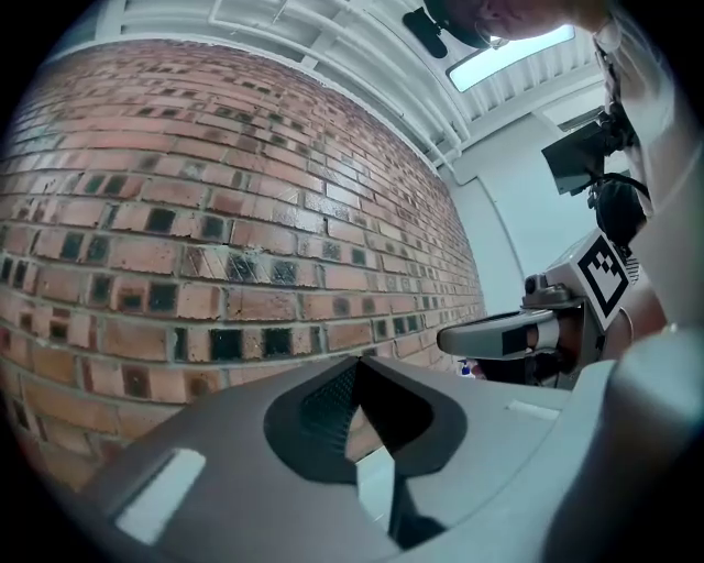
What distance is the spot at pixel (216, 271) from the camera at? (Unit: cm)
21.3 centimetres
Measure how much further back the spot at pixel (242, 155) is relative to the spot at pixel (221, 205). (Unit: cm)
4.0 centimetres
Can you measure the spot at pixel (287, 282) to the spot at pixel (216, 271)? (Unit: cm)
11.9 centimetres
Give me the depth of the spot at pixel (287, 282). (Unit: cm)
28.3 centimetres
Which is nearer in depth, the spot at pixel (477, 293) or the spot at pixel (330, 166)?
The spot at pixel (330, 166)
Give me the range from the camera to the spot at pixel (488, 257). (Unit: cm)
121.2 centimetres
